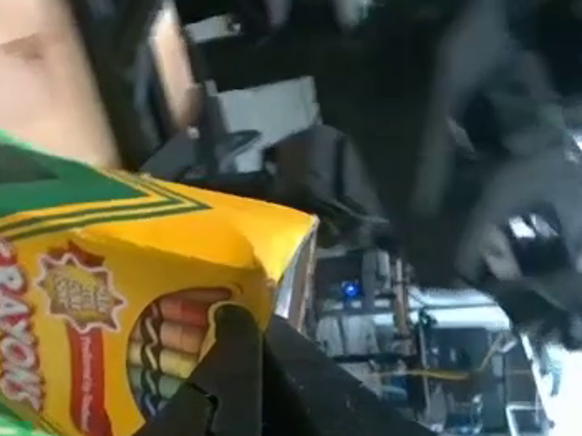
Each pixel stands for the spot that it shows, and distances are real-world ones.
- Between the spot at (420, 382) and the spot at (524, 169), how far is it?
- 4576 mm
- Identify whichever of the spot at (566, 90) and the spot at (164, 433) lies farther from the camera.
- The spot at (566, 90)
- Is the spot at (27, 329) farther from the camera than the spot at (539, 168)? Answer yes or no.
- No
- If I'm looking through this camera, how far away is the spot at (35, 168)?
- 126 mm
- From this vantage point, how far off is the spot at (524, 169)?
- 210 mm
